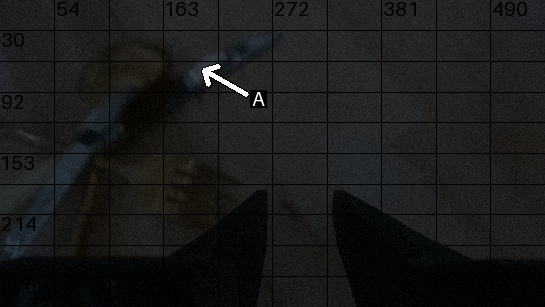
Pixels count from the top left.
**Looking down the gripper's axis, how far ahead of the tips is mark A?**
5.4cm

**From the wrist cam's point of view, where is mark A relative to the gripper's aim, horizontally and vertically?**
4.8cm left, 4.6cm up

